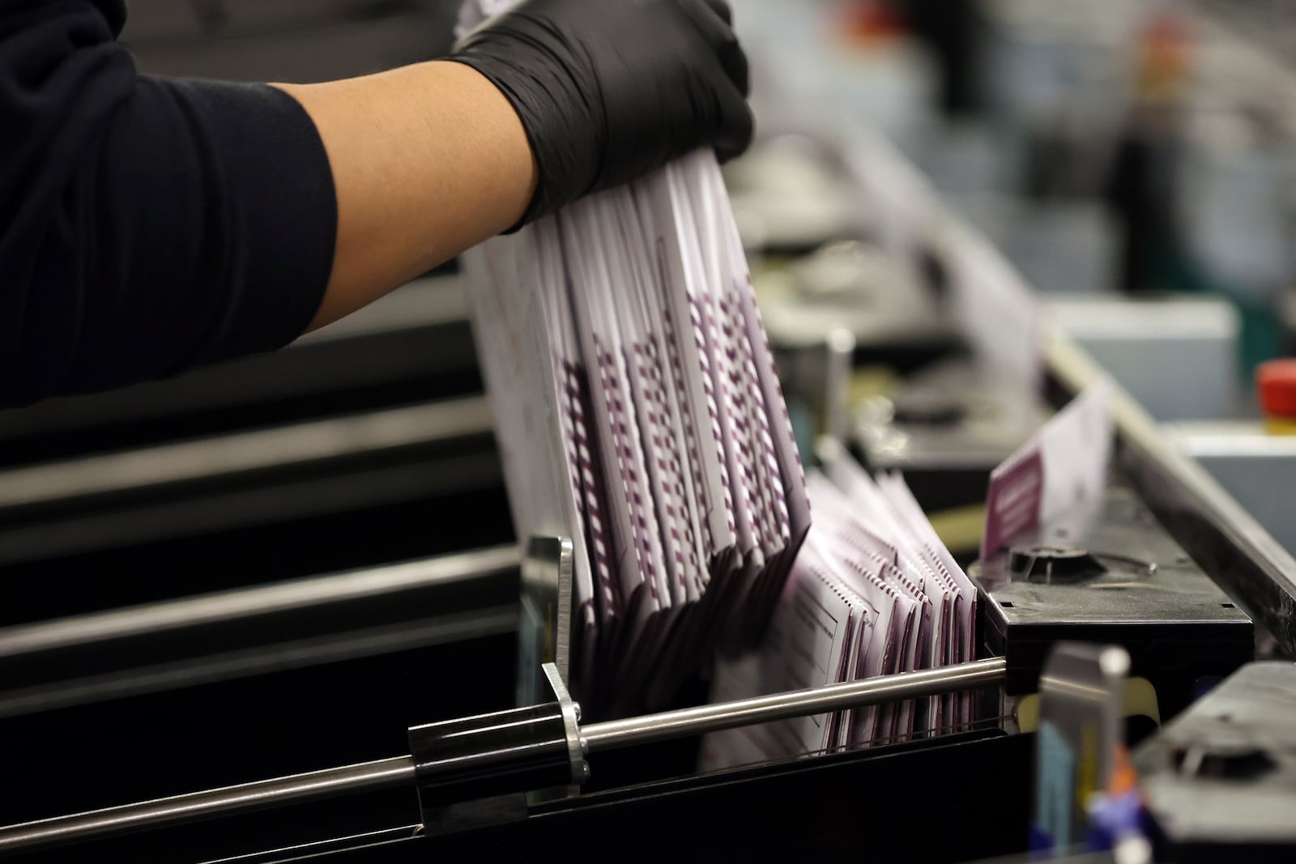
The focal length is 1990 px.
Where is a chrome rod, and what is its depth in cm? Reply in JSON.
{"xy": [790, 704], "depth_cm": 81.6}
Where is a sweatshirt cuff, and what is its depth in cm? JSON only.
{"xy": [269, 214], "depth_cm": 77.0}
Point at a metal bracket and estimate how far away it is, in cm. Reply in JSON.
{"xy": [544, 617], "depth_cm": 89.7}
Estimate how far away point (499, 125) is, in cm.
83.9
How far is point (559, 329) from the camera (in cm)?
87.9
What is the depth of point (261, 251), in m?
0.770
